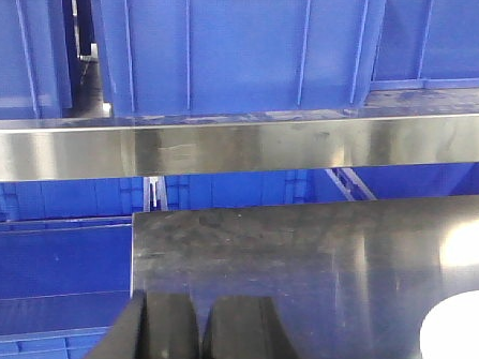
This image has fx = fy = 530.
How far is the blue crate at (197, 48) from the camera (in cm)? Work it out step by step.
Real size ≈ 31.8 cm
Edge pixels: (99, 48), (375, 48)
Apparent size = 375 − 99 = 276 px
Depth = focal length × real size / apparent size = 530 × 31.8 / 276 = 61.1 cm
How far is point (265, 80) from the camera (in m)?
0.624
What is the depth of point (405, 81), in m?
0.735
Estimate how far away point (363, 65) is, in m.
0.628
